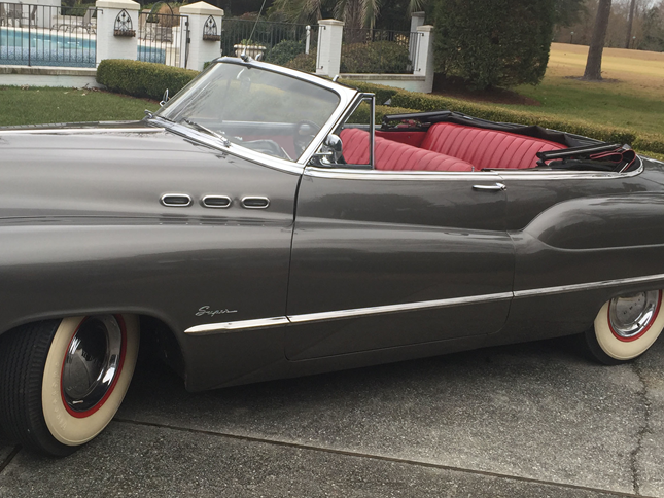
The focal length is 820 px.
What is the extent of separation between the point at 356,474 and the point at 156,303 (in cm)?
110

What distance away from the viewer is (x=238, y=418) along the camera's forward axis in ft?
12.6

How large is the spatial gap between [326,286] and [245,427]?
75cm

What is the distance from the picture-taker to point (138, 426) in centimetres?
362

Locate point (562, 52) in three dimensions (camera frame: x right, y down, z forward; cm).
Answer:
(970, -828, 3507)

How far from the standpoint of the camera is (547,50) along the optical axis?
2045 cm

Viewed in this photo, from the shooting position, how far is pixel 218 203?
3.46 metres

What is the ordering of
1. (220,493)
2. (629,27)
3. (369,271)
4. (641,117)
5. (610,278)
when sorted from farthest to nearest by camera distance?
(629,27), (641,117), (610,278), (369,271), (220,493)

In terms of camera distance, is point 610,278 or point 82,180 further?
point 610,278

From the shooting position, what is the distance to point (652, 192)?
16.1 ft

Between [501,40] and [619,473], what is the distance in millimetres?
17546

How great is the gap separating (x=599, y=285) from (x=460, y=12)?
661 inches

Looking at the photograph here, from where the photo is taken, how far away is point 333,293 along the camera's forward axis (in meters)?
3.69

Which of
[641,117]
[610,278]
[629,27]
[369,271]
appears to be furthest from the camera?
[629,27]

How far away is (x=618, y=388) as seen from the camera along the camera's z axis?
4706 mm

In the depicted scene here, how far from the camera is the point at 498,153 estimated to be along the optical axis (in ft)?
17.2

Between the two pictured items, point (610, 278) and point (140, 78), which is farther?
point (140, 78)

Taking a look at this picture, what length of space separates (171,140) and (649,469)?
8.68 ft

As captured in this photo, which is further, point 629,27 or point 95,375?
point 629,27

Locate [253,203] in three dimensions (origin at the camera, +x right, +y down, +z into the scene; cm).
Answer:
(-34, -20, 354)

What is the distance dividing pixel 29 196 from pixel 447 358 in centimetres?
266

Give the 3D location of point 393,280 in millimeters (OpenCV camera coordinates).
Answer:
(286, 145, 3860)

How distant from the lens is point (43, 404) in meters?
3.09
